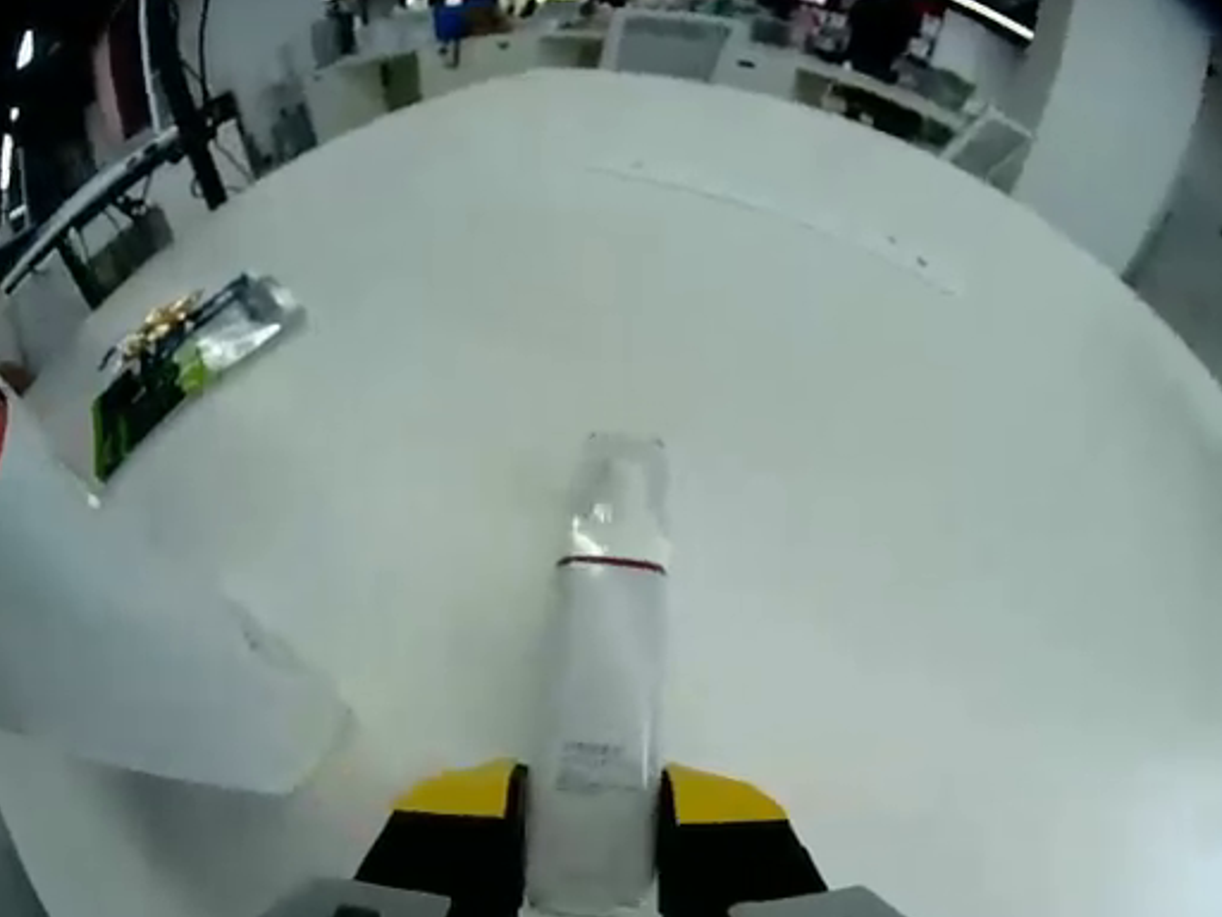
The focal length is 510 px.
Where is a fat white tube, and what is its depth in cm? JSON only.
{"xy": [595, 777], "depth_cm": 9.5}
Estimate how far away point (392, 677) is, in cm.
13.3
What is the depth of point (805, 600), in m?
0.146
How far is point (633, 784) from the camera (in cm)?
9.5
